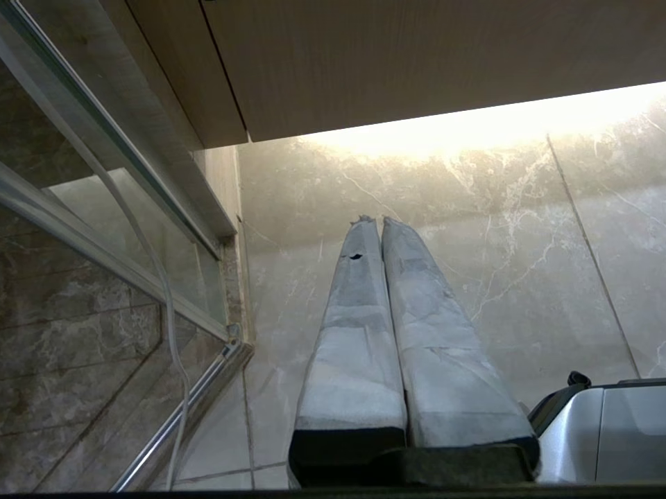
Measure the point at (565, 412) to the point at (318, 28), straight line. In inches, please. 16.4
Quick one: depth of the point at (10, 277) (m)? 0.663
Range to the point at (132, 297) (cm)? 65.4
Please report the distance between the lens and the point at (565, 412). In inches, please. 15.2
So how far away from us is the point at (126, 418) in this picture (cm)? 58.5
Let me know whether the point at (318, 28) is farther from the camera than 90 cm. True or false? false
